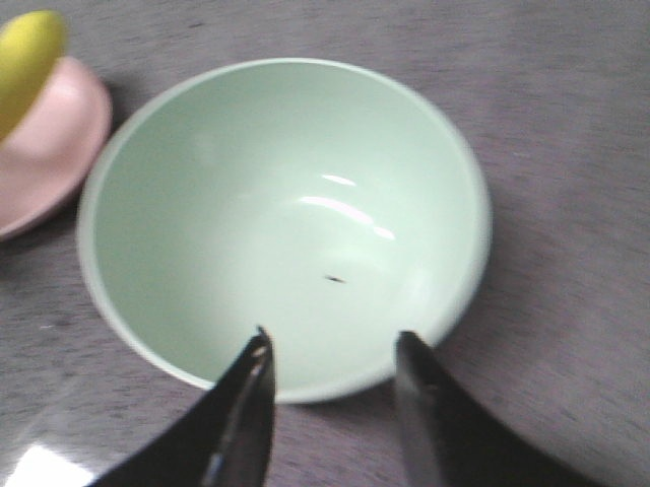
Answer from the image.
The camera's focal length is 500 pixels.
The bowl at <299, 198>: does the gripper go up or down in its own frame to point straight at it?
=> down
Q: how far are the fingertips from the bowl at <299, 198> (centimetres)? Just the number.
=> 23.0
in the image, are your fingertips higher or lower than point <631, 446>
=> higher
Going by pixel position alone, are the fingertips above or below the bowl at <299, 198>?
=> below
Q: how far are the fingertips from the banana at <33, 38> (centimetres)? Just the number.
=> 28.1
